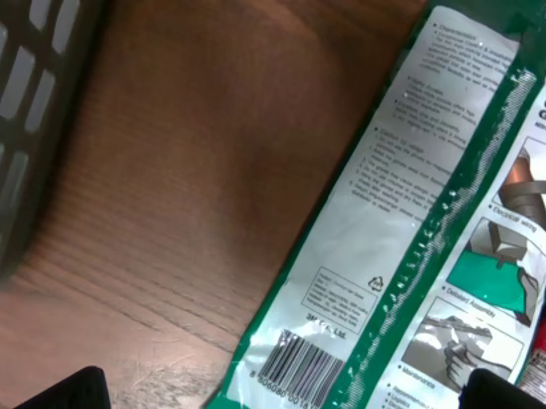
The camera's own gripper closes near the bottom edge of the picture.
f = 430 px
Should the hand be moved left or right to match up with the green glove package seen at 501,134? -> right
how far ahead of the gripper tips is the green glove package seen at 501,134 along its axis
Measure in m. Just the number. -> 0.152
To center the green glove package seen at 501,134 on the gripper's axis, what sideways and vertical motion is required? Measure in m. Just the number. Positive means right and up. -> (0.115, 0.025)
